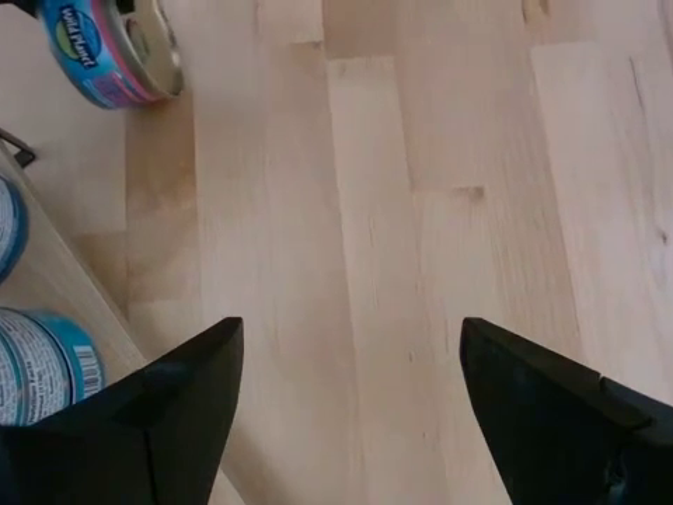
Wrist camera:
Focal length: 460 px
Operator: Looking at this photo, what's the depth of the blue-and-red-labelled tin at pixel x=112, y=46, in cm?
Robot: 23 cm
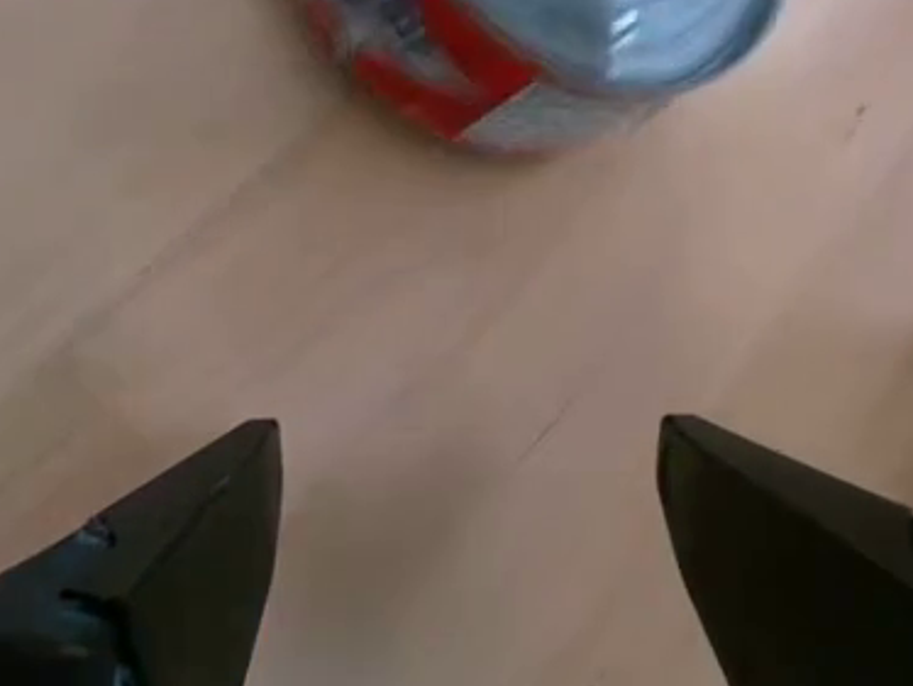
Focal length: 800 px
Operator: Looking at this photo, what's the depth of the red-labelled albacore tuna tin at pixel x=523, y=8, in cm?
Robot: 11 cm
